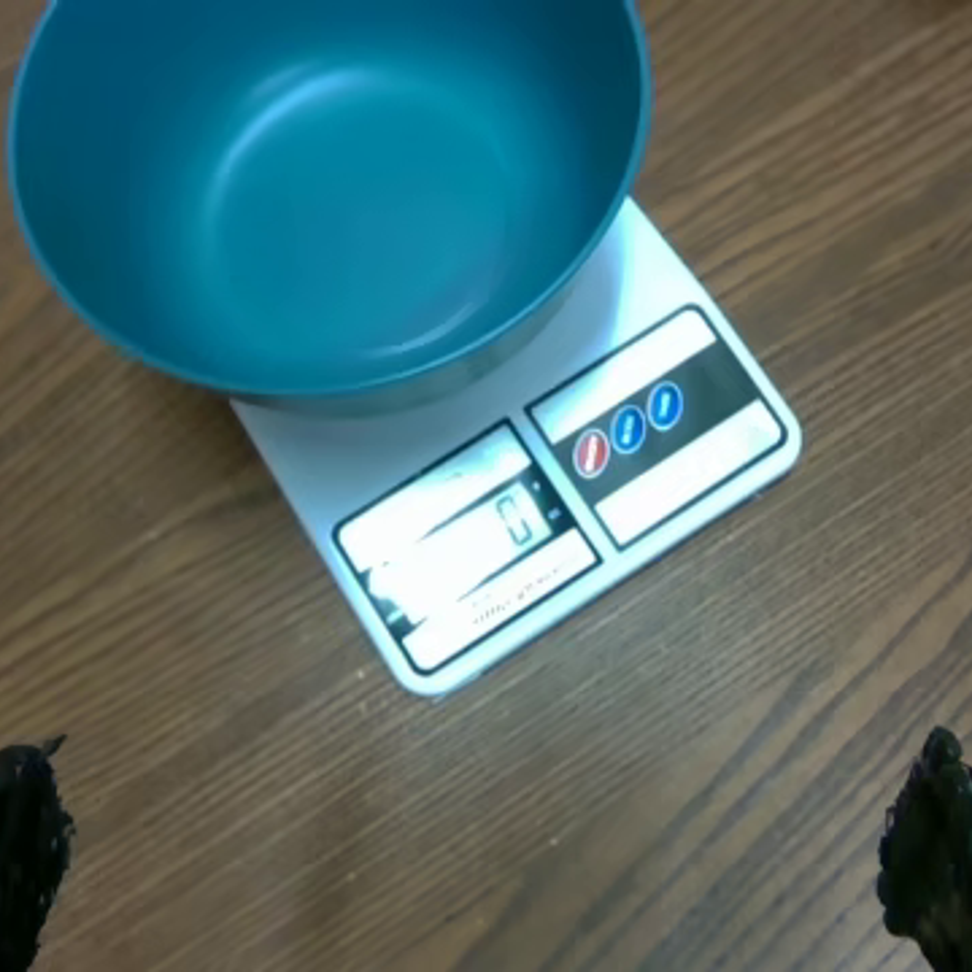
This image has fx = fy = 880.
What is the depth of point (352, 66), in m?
0.293
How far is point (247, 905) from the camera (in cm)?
27.0
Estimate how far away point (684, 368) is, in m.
0.287
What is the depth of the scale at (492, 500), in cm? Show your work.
True size ≈ 15.2 cm
Edges: (325, 558), (728, 321)
Apparent size = √((728 - 325)² + (558 - 321)²) = 468 px
Depth = focal length · true size / apparent size = 880 · 15.2 / 468 = 28.6 cm
